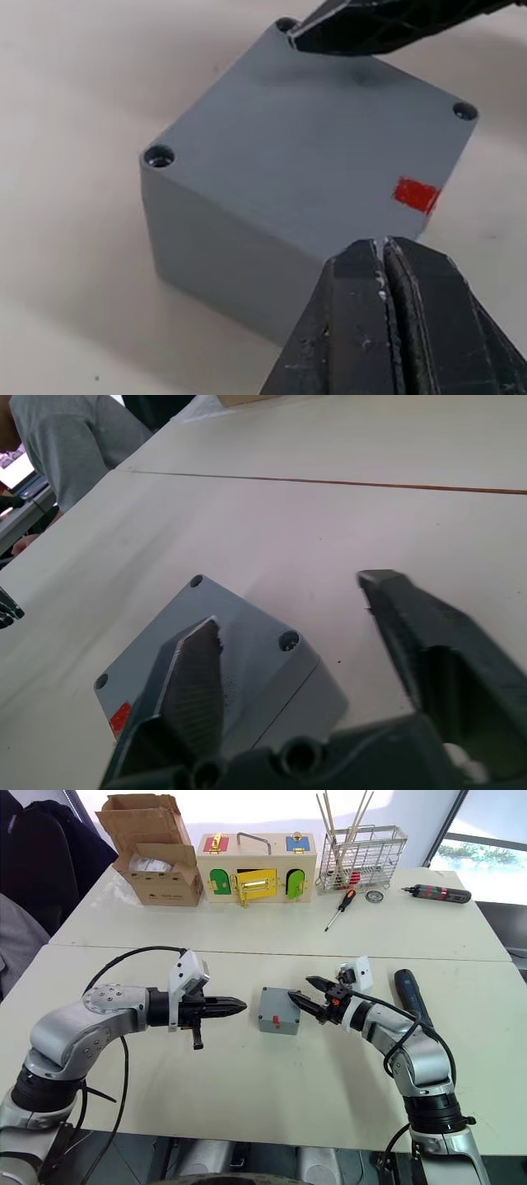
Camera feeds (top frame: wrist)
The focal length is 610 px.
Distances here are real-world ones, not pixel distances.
What's the straight distance from point (174, 226) over to point (391, 346)?
0.106 metres

What's the straight distance from point (146, 293) over to the lid at (324, 135)?
0.076 metres

What's the straight distance from point (153, 248) over to point (239, 152)?
0.042 metres

What's the straight distance from point (189, 308) over to point (343, 2)?
0.101 metres

I want to know how far point (343, 2) is from the camera.
0.165 metres

Tell me whether the lid at (324, 135) is closer to the camera than point (146, 293). Answer yes or no.
yes

